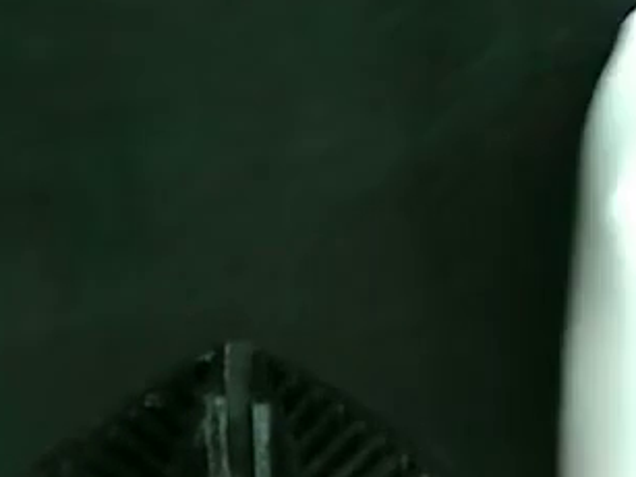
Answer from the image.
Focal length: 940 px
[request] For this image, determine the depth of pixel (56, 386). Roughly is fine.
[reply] roughly 15 cm
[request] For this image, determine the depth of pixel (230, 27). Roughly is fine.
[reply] roughly 12 cm
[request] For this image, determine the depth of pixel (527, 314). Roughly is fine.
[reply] roughly 15 cm
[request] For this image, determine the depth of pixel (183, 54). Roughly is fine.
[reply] roughly 12 cm
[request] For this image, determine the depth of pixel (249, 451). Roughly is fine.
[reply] roughly 12 cm
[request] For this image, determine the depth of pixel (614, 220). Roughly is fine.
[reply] roughly 13 cm
